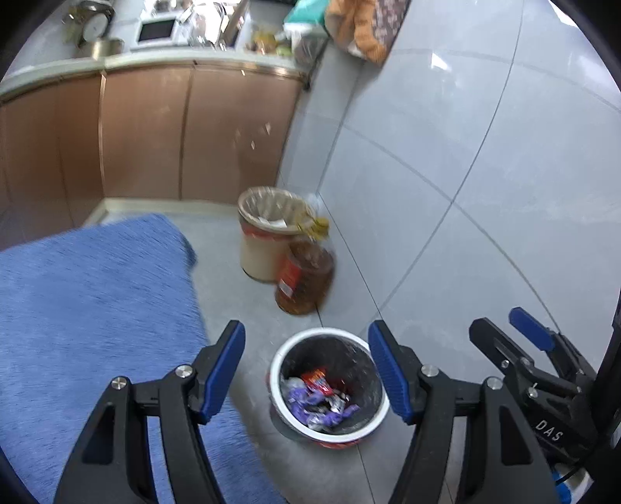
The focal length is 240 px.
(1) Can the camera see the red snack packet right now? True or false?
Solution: true
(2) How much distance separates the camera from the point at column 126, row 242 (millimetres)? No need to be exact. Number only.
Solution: 256
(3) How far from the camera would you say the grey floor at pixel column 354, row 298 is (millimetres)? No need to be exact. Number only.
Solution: 645
